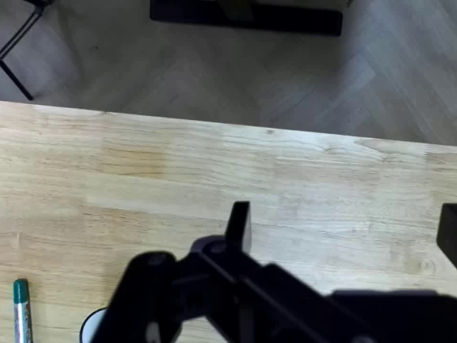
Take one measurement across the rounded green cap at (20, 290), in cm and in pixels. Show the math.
Physical size: about 3.5 cm
Endpoints: (20, 278), (20, 302)
Size in pixels = 302 - 278 = 24 px
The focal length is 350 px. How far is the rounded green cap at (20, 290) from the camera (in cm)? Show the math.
Depth = focal length * physical size / size in pixels = 350 * 3.5 / 24 = 51.0 cm
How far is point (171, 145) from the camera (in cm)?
49.3
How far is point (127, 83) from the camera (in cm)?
131.1
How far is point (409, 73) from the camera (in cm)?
127.5
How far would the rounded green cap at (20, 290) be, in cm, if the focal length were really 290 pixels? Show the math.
Depth = focal length * physical size / size in pixels = 290 * 3.5 / 24 = 42.3 cm
